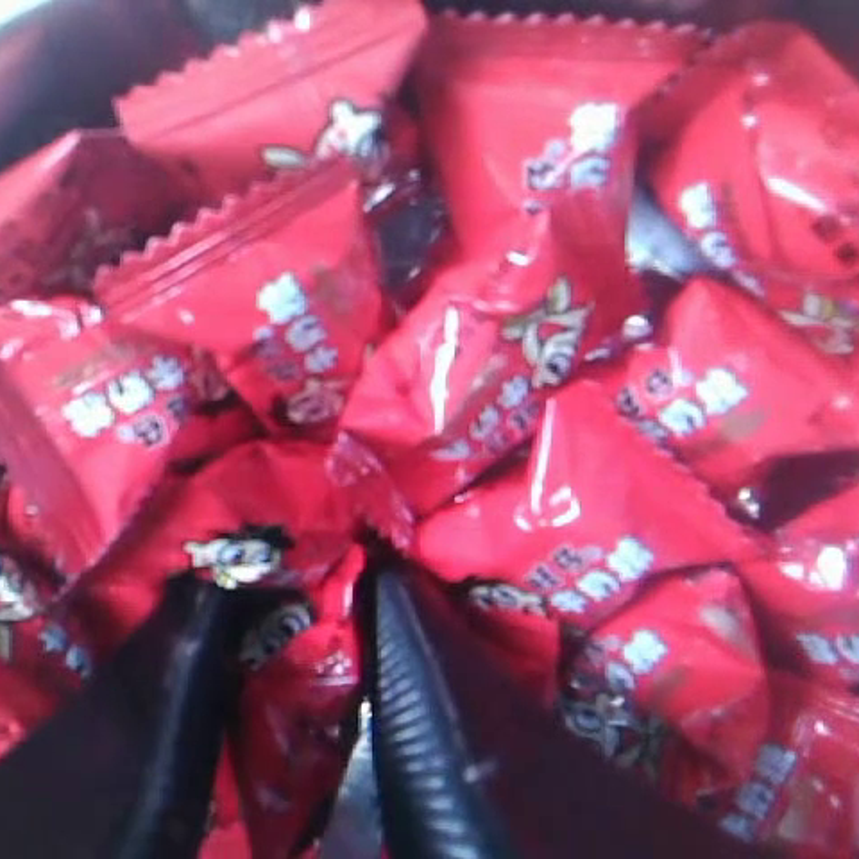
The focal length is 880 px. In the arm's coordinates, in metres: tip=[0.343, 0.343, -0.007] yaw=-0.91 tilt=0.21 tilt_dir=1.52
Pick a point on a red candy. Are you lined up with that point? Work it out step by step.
Red candy: pixel (299, 93)
Spot straight below the gripper: (303, 626)
Error right in the picture ≈ 0.000 m
Error up in the picture ≈ 0.067 m
Picture right, in the arm's axes = (cos(yaw), sin(yaw)) = (cos(-0.91), sin(-0.91)) = (0.614, -0.790)
Picture up, in the arm's axes = (-sin(yaw), cos(yaw)) = (0.790, 0.614)
Move = error right × picture right + error up × picture up = 0.000 × (0.614, -0.790) + 0.067 × (0.790, 0.614) = (0.053, 0.041) m
Goal = tip + move = (0.343, 0.343) + (0.053, 0.041) = (0.396, 0.384) m
Length of the move = √(0.053² + 0.041²) = 0.067 m
Lined up (within 0.02 m)? 0.067 ≥ 0.02, so no
